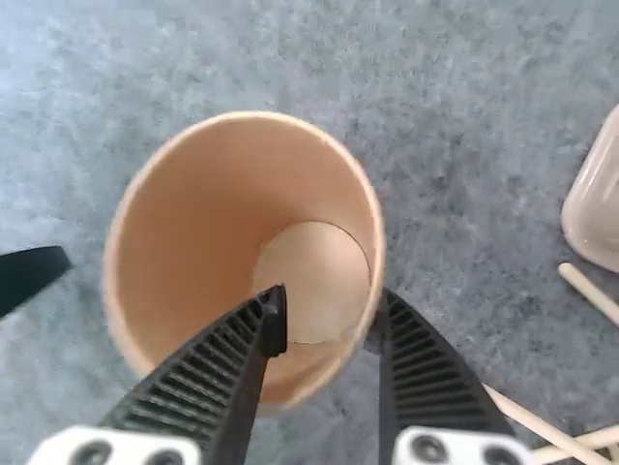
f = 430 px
The surface at column 6, row 55 is at a depth of twenty-three centimetres.
The surface at column 56, row 152 is at a depth of twenty-two centimetres.
The surface at column 545, row 347 is at a depth of seventeen centimetres.
The surface at column 246, row 263 is at a depth of nineteen centimetres.
The surface at column 123, row 96 is at a depth of twenty-two centimetres.
